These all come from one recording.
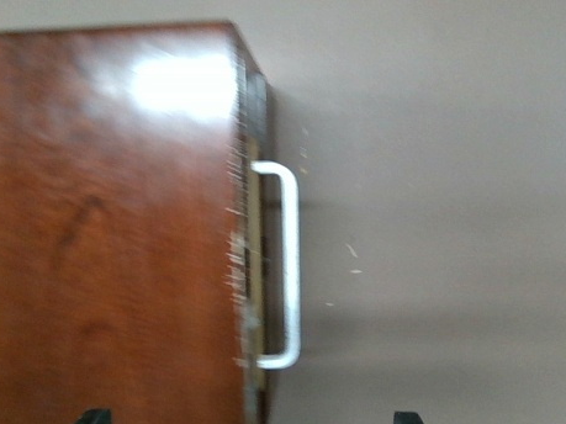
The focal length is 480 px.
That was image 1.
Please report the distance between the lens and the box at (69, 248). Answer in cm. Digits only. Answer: 33.4
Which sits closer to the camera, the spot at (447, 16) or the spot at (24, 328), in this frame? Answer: spot at (24, 328)
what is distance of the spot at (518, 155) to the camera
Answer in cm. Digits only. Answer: 51.0
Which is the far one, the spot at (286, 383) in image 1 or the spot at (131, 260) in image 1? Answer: spot at (286, 383) in image 1
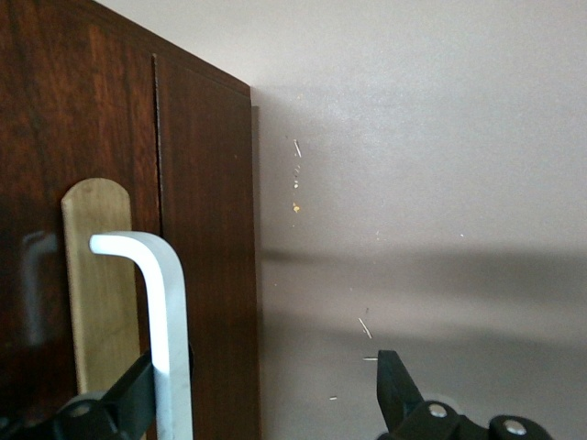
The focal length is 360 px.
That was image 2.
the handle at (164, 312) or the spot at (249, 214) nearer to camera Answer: handle at (164, 312)
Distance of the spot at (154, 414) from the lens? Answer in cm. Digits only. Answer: 13.6
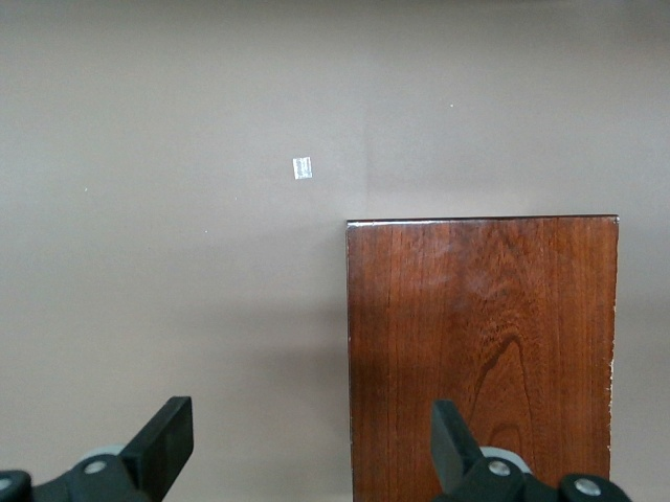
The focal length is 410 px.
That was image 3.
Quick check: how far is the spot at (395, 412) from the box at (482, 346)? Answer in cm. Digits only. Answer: 10.5
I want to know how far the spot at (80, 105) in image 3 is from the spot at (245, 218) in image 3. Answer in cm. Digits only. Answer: 28.2
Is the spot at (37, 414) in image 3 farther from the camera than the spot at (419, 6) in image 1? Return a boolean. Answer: true
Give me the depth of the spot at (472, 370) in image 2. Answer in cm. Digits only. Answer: 24.1
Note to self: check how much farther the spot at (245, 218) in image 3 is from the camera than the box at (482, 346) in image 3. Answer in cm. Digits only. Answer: 19.6
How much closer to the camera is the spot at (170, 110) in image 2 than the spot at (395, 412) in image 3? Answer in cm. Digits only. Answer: 21.2
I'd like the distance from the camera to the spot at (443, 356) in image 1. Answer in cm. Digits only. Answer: 52.8
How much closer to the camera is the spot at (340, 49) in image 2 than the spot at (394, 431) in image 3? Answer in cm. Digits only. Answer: 15.0
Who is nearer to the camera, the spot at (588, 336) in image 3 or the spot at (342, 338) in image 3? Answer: spot at (588, 336) in image 3
